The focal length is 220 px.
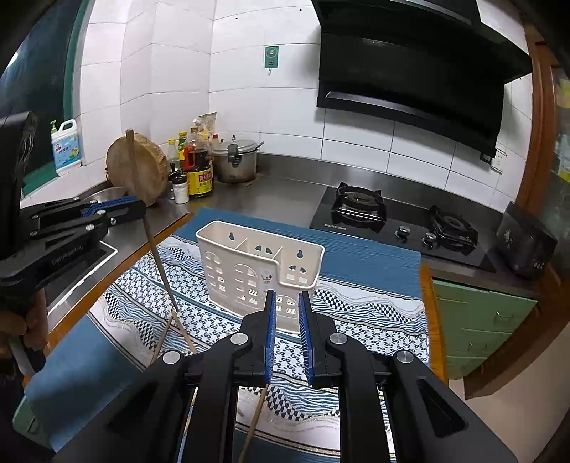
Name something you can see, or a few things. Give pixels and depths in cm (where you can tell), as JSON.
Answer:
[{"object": "green cabinet", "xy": [477, 324]}, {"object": "holder", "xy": [260, 264], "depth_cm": 28.8}, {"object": "chopstick", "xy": [160, 266]}]

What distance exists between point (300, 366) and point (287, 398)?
0.057 m

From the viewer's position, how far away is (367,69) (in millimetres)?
647

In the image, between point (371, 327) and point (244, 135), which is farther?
point (244, 135)

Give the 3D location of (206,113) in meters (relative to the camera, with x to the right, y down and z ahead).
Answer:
(-0.431, -0.719, 1.015)

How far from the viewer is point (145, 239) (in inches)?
22.88

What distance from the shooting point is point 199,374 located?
0.060 meters

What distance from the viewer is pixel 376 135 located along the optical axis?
2.805 ft

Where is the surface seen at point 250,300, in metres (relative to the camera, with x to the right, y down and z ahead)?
(-0.052, 0.090, 0.335)

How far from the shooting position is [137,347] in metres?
0.287

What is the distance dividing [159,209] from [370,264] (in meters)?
0.762

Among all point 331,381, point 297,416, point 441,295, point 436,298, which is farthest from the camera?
point 441,295

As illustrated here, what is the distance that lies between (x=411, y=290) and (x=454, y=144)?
0.822 m

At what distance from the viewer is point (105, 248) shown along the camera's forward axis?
0.526 m

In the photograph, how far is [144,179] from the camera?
27.02 inches

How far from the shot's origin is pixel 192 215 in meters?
0.712

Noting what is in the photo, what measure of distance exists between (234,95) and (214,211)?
2.400 feet

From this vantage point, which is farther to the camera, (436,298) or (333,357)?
(436,298)
